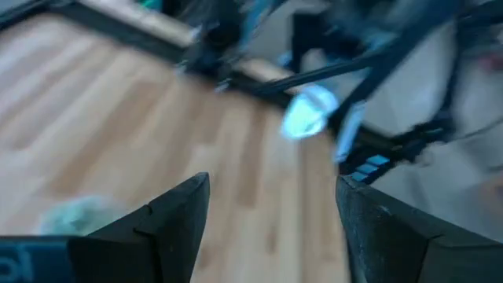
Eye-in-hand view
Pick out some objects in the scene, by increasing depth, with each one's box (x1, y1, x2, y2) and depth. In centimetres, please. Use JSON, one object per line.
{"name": "pale green cloth", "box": [38, 196, 123, 236], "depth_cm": 29.4}
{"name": "white plastic cup", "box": [281, 84, 340, 140], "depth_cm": 56.3}

